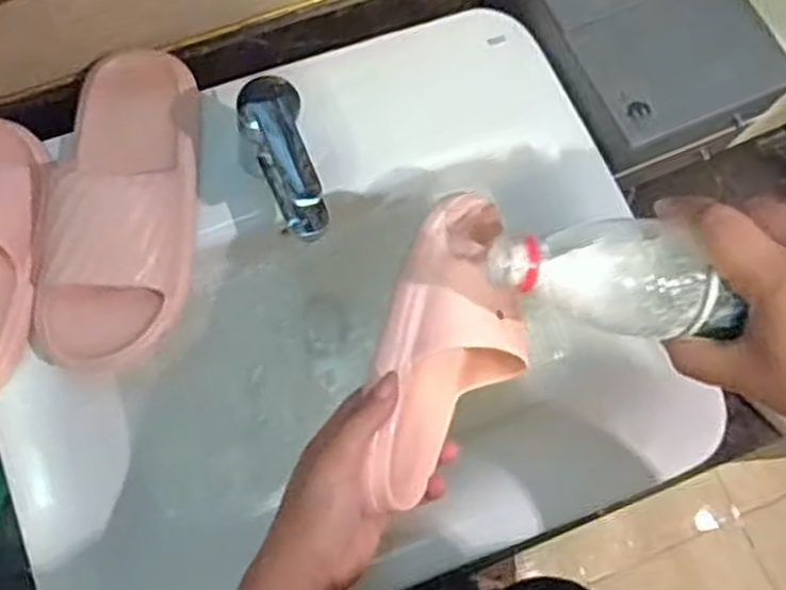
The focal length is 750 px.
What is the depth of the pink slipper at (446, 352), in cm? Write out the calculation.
Opposite edges: (484, 196), (391, 512)
Actual size parallel to the image plane ≈ 21.2 cm
Size in the image = √((484 − 391)² + (512 − 196)²) = 329 px
Depth = focal length × actual size / size in the image = 750 × 21.2 / 329 = 48.3 cm
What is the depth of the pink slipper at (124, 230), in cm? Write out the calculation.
Opposite edges: (132, 50), (104, 371)
Actual size parallel to the image plane ≈ 25.0 cm
Size in the image = √((132 − 104)² + (371 − 50)²) = 322 px
Depth = focal length × actual size / size in the image = 750 × 25.0 / 322 = 58.2 cm
